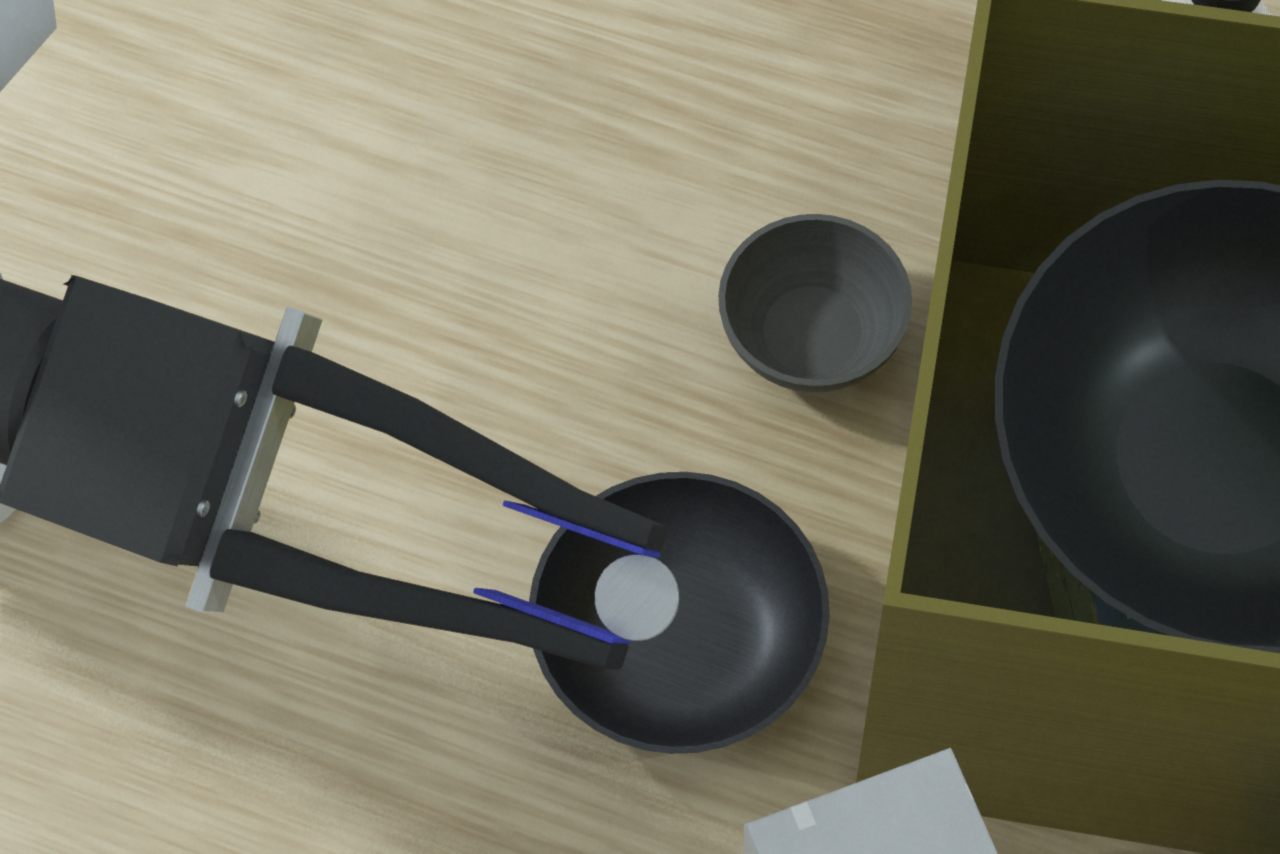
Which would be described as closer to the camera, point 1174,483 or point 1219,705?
point 1219,705

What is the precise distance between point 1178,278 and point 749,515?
0.688ft

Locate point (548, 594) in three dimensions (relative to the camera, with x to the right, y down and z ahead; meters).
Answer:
(-0.039, 0.071, 1.135)

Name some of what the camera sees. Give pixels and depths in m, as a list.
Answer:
- bowl (814,302): 1.213 m

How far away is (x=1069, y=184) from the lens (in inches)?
45.00

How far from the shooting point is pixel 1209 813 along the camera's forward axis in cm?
105.8

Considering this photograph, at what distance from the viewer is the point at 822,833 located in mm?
892

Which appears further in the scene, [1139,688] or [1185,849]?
[1185,849]

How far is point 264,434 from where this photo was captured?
80.0cm

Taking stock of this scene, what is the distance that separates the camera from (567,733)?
1.135 meters

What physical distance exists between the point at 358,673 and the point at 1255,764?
14.95 inches

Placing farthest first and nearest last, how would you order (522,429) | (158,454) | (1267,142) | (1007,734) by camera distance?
(522,429), (1267,142), (1007,734), (158,454)

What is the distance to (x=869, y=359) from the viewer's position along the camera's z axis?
1.191m

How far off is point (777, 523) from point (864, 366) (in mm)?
92

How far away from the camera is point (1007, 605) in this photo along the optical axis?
1.151 meters

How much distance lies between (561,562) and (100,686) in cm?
20.4

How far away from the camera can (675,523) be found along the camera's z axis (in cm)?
115.9

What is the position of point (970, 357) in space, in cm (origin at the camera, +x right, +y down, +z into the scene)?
(14.7, -3.1, 120.1)
